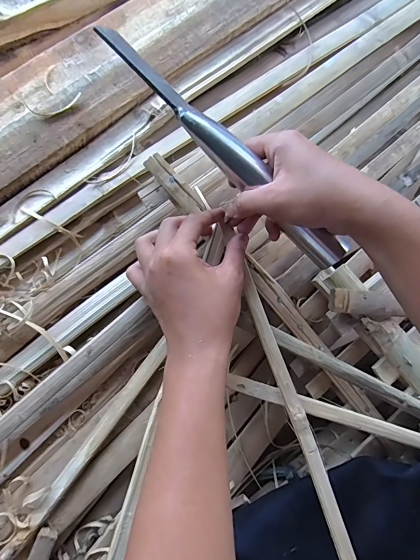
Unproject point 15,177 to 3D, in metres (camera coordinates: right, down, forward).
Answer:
(-0.195, -0.102, 0.353)

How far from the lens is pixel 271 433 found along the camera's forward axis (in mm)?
386

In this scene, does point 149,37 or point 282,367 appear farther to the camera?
point 149,37

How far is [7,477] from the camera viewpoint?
0.333 meters

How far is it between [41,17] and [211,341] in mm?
453

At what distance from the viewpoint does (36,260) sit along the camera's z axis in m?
0.355

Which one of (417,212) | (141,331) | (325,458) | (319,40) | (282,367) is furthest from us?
(319,40)

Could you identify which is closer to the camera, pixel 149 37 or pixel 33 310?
pixel 33 310

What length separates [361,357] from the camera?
1.203ft

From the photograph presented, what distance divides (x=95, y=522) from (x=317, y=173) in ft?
1.277

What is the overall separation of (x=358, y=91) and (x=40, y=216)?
364 mm

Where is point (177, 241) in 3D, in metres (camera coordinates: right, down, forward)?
(-0.026, -0.032, 0.285)

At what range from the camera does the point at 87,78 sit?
37.0 centimetres

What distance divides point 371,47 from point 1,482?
0.589 meters

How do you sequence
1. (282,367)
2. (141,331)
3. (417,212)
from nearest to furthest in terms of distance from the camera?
(417,212) < (282,367) < (141,331)

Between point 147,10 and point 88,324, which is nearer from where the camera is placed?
point 88,324

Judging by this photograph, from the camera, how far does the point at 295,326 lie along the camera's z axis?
13.88 inches

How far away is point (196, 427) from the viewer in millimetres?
245

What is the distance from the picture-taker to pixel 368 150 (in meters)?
0.416

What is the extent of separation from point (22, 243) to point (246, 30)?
1.167 feet

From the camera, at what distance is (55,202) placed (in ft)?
1.173

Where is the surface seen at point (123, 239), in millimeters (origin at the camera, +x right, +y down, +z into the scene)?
(-91, -43, 371)

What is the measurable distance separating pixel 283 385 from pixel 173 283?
0.139 m
